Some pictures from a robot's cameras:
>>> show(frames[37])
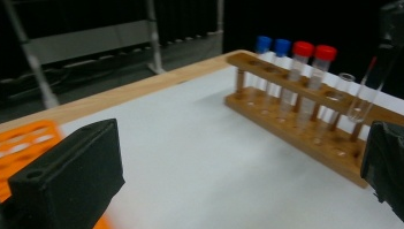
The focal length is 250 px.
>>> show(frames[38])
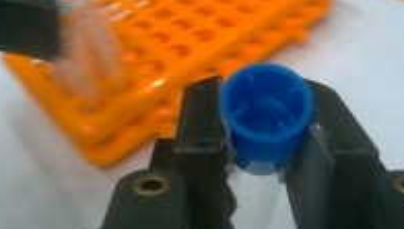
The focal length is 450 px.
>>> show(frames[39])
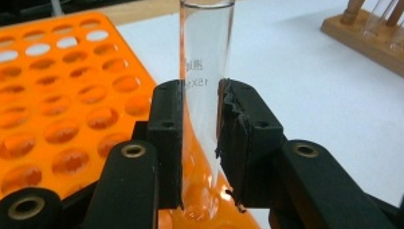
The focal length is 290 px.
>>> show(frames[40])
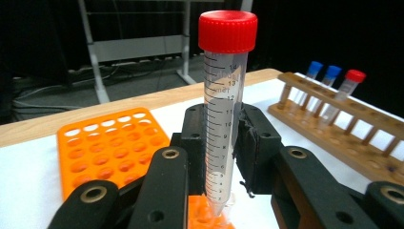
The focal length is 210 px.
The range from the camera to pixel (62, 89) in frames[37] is 1.737 meters.
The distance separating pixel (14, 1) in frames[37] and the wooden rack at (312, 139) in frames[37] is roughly 1.889 meters.
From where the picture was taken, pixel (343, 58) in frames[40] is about 0.995 meters away.
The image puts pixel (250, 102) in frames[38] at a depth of 0.091 meters.
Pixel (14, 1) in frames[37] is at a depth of 1.555 meters.
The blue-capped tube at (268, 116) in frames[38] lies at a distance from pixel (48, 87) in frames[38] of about 0.228 meters.
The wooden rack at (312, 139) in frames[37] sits 0.324 meters from the camera.
